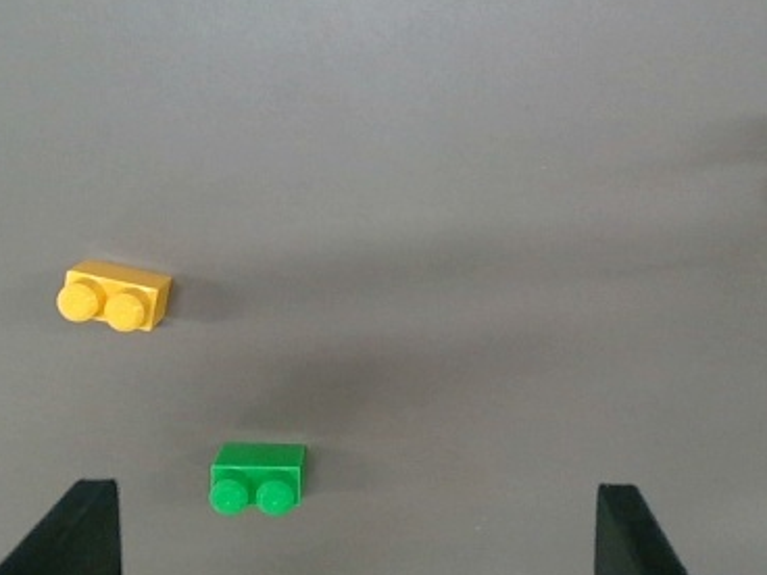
Question: Euclidean distance, fingertips → the yellow block at (121, 296)?
Answer: 41.5 cm

Question: Tell me the gap between the fingertips and the green brick at (261, 478).
Answer: 43.8 cm

